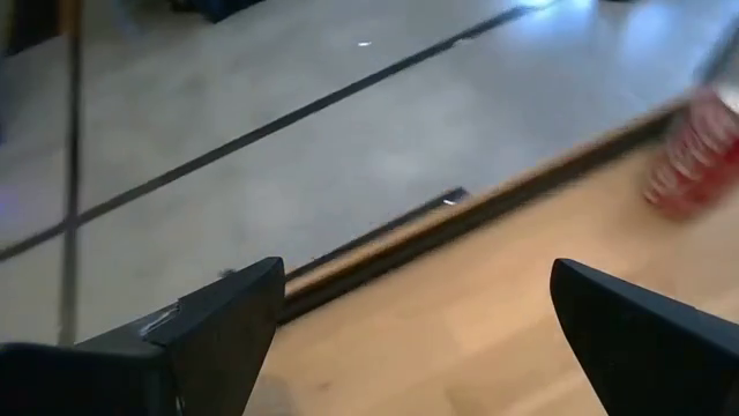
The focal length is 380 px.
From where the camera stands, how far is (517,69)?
5.438ft

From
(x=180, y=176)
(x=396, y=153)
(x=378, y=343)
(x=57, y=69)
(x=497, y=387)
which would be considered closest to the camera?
(x=497, y=387)

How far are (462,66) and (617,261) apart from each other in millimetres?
1588

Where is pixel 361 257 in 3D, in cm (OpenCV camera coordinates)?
(-1.1, 4.5, 36.9)

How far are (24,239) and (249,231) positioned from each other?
1.134 m

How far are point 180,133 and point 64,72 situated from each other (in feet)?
4.140

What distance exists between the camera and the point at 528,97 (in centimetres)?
156.2

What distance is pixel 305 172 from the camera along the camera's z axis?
1.579 metres

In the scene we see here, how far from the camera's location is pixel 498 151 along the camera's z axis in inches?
57.04

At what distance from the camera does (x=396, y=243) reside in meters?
0.369

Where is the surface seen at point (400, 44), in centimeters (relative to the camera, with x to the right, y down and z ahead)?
(13.9, -85.3, 190.3)

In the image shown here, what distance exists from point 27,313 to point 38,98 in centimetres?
152.4

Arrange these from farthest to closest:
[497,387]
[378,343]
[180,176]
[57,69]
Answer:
[57,69]
[180,176]
[378,343]
[497,387]

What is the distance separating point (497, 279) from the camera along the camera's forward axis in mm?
346

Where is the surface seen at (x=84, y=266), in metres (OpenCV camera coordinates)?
(-1.207, 0.230, 1.550)

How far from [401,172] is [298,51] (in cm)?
104.0

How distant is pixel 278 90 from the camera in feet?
6.214

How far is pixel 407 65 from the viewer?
181.4 centimetres

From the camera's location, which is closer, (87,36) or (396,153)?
(396,153)

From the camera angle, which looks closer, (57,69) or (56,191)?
(56,191)

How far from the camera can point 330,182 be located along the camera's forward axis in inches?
60.12

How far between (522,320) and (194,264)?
4.588ft
